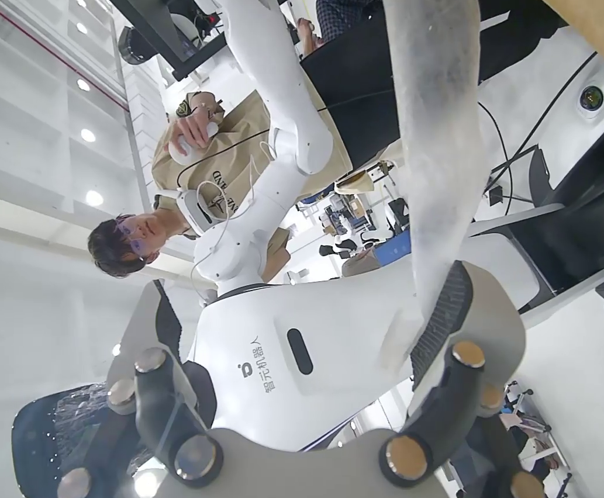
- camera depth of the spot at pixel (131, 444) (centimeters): 7.1
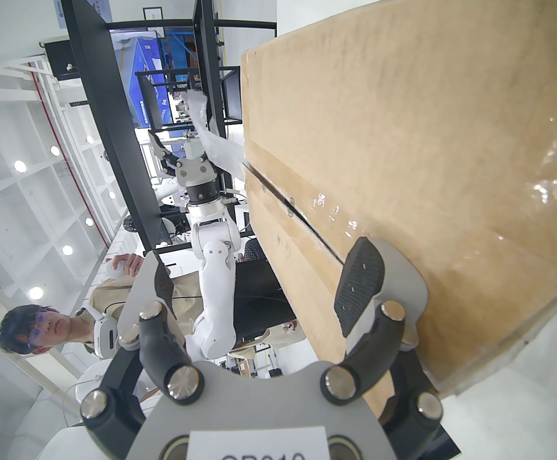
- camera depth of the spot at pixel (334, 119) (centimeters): 11.0
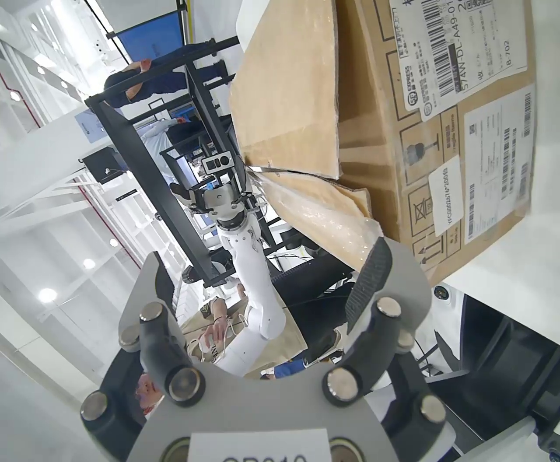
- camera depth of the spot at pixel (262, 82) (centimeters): 18.4
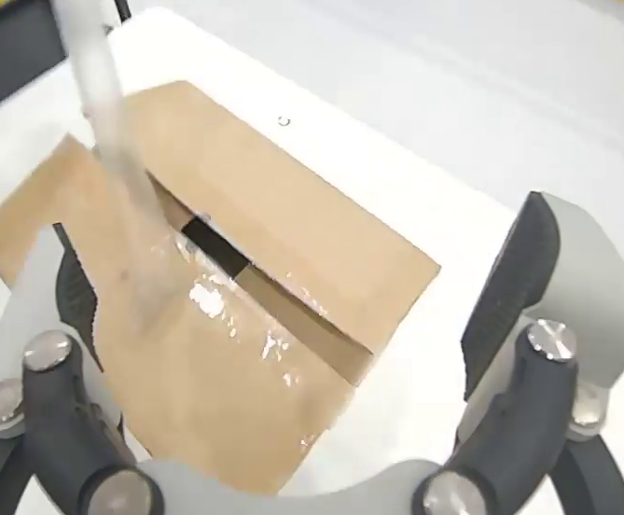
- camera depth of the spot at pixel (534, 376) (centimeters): 7.5
